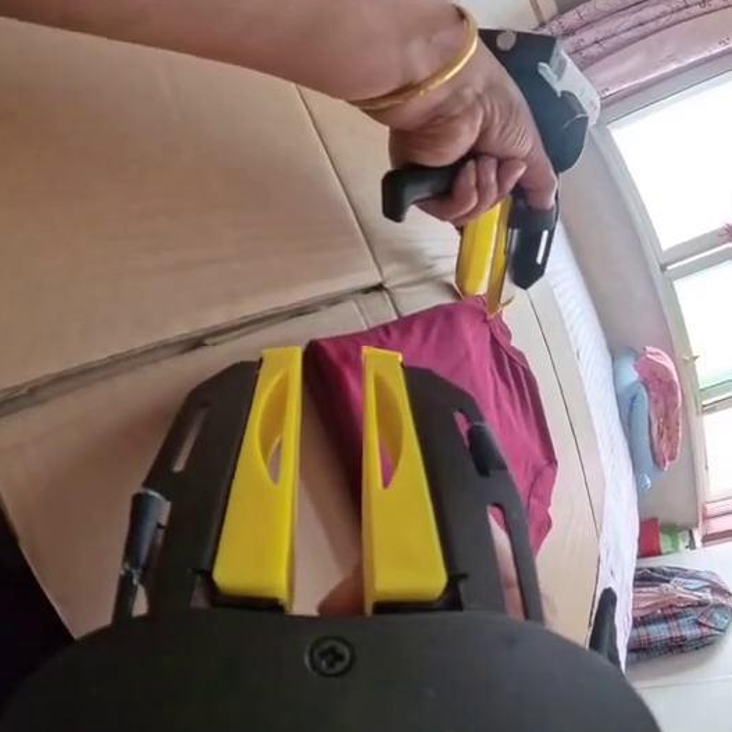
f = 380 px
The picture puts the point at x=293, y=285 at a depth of 29 cm.
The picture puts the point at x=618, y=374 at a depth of 250 cm.
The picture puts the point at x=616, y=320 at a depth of 287 cm.
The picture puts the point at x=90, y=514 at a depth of 16 cm.
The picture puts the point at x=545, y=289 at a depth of 116 cm.
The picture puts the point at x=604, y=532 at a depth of 115 cm.
